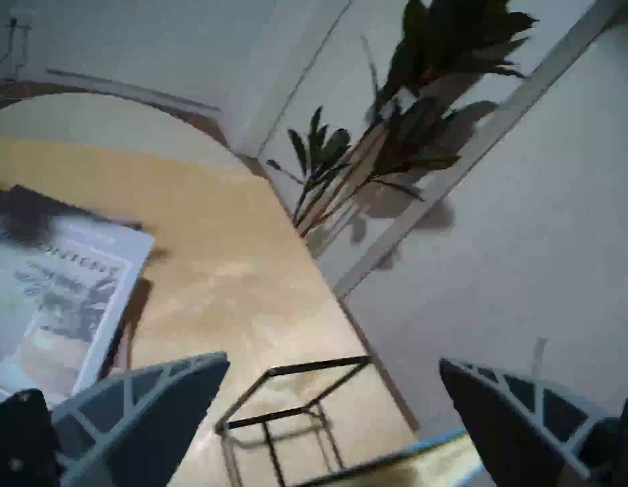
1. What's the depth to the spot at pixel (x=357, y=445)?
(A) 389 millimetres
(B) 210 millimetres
A
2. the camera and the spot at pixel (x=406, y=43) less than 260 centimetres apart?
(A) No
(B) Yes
B
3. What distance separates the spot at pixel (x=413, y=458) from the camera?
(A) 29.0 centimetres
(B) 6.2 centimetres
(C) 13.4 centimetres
C
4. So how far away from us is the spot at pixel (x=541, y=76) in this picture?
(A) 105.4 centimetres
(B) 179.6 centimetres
A
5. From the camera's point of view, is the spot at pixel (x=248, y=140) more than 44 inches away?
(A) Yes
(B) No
A
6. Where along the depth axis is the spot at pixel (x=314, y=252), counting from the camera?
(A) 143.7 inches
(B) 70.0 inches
B
